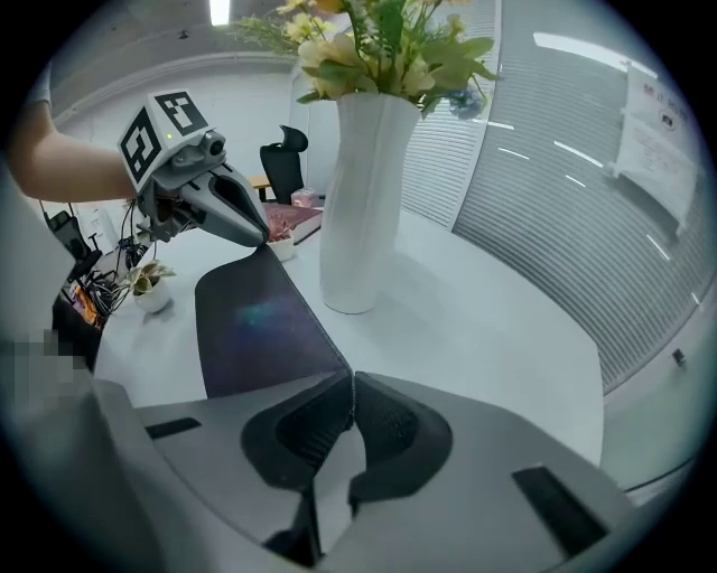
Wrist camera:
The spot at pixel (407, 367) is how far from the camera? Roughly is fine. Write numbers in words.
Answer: eighteen centimetres
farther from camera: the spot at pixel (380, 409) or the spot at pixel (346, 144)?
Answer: the spot at pixel (346, 144)
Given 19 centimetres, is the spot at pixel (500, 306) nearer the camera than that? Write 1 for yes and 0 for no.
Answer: 0
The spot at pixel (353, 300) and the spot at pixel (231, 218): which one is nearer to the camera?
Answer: the spot at pixel (231, 218)
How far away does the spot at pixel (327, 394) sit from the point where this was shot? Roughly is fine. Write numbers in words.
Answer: eight centimetres
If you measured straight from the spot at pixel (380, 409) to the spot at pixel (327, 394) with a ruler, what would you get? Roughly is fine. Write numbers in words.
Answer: three centimetres
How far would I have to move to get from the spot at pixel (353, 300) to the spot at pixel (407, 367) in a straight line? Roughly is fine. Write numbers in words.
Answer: ten centimetres
